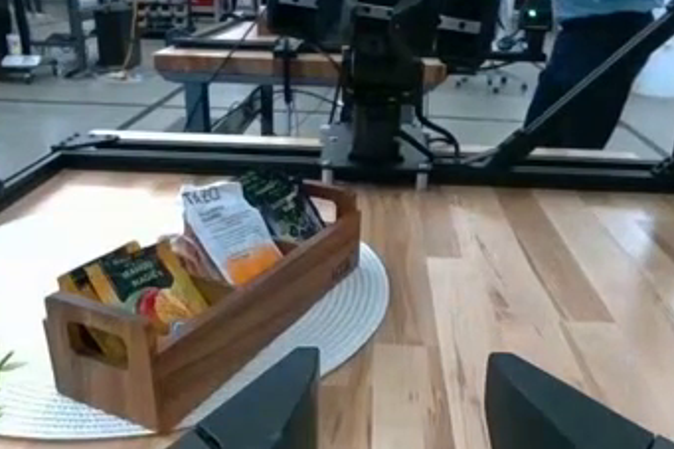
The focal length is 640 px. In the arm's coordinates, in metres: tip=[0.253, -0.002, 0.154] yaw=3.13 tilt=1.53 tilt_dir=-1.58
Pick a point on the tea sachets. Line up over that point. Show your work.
Tea sachets: at (234, 226)
Going straight down, the gripper lands: below the image
Offset right in the image ~ -0.091 m
Offset up in the image ~ 0.309 m
Image right, in the arm's axes = (cos(yaw), sin(yaw)) = (cos(3.13), sin(3.13)) = (-1.000, 0.012)
Image up, in the arm's axes = (-sin(yaw), cos(yaw)) = (-0.012, -1.000)
Move = offset right * image right + offset up * image up = -0.091 * (-1.000, 0.012) + 0.309 * (-0.012, -1.000) = (0.087, -0.310) m
Target = tip + move = (0.253, -0.002) + (0.087, -0.310) = (0.340, -0.312) m
Length of the move = sqrt(0.087**2 + (-0.310)**2) = 0.322 m
Lined up already (within 0.02 m)? 0.322 >= 0.02, so no
